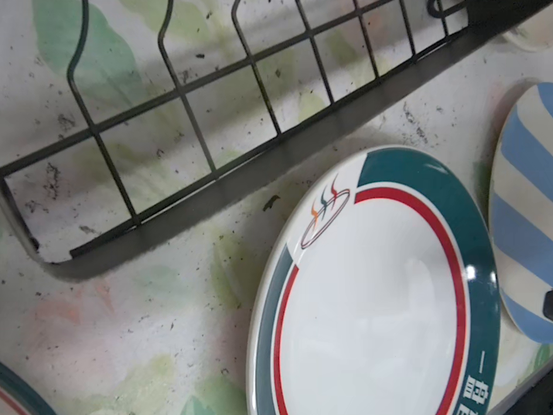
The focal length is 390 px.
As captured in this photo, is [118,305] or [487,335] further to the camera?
[487,335]

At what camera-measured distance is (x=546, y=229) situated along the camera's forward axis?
37.8 cm

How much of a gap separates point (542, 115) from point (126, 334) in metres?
0.38

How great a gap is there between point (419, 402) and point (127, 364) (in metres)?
0.20

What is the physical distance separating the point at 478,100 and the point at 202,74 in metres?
0.23

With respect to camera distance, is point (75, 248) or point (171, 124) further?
point (171, 124)

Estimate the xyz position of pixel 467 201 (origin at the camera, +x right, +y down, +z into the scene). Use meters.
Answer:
(0.121, -0.002, 0.273)

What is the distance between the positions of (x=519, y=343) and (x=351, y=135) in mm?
244

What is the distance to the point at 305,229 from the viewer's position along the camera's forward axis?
191 mm

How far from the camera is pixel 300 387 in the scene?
0.21 meters

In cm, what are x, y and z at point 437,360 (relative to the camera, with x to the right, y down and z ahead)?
(10.7, 9.8, 27.8)

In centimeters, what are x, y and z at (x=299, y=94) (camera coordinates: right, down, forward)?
(1.0, -5.4, 21.0)

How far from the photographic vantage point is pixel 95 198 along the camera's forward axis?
14.8cm

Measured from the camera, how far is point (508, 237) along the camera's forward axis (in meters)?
0.34

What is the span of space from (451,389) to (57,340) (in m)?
0.25

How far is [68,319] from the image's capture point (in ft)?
0.47

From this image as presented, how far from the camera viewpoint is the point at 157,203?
16.2 centimetres

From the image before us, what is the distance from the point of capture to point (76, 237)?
144 millimetres

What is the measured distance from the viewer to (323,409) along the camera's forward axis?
0.724 ft

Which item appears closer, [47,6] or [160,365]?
[47,6]

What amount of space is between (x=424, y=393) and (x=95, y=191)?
0.24 m

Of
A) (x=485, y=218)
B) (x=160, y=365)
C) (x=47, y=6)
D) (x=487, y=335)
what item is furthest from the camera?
(x=485, y=218)

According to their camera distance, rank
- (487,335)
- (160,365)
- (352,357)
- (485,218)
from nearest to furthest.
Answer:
(160,365) → (352,357) → (487,335) → (485,218)
